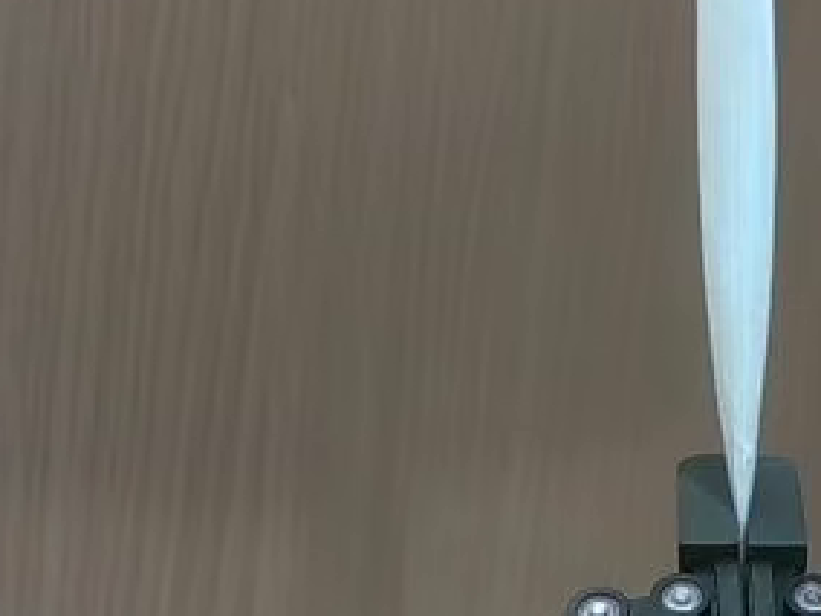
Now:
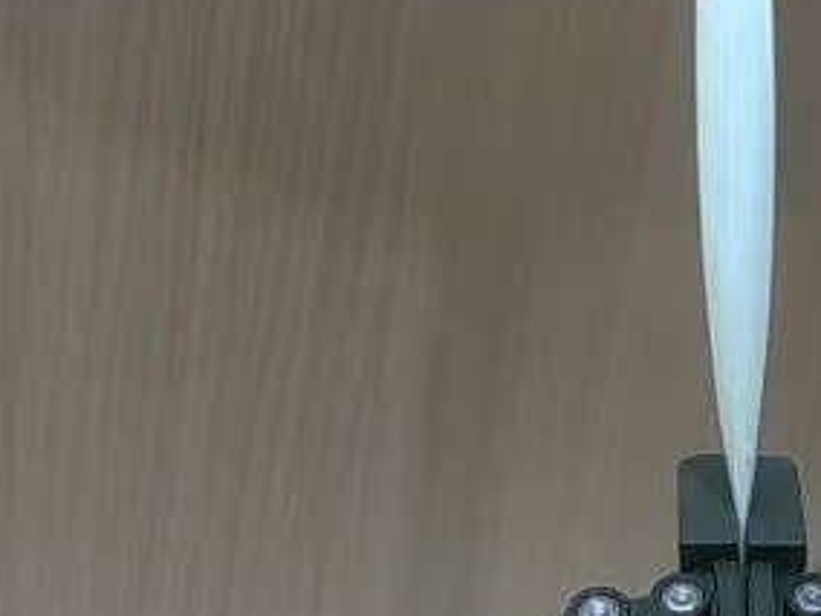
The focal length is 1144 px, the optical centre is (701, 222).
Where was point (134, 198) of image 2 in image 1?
out of view
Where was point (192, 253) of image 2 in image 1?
[40, 574]
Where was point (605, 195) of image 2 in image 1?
[476, 444]
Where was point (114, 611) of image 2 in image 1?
out of view
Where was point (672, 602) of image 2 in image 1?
on the gripper
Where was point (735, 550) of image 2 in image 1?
on the gripper
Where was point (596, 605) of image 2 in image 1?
on the gripper
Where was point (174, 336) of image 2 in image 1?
out of view
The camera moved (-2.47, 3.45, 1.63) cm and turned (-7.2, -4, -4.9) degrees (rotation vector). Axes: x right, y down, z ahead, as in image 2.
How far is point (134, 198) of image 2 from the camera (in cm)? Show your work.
In image 1: out of view, so can't triangulate
Depth ~ 31.6 cm
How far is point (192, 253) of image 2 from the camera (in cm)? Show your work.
In image 1: (40, 574)
Lens distortion: small
Corrected for the turn = (40, 574) rotated by (7.2, 4, 4.9) degrees = (138, 362)
Parallax in y = 362 - 253 = 109 px
Pixels from centre = 362 - 222 = 140 px
Depth = (focal length * move down - pixels from centre * move ahead) / parallax = (1144 * 3.45 - 140 * 1.63) / 109 = (3946.8 - 228.2) / 109 = 3718.6 / 109 = 34.1 cm
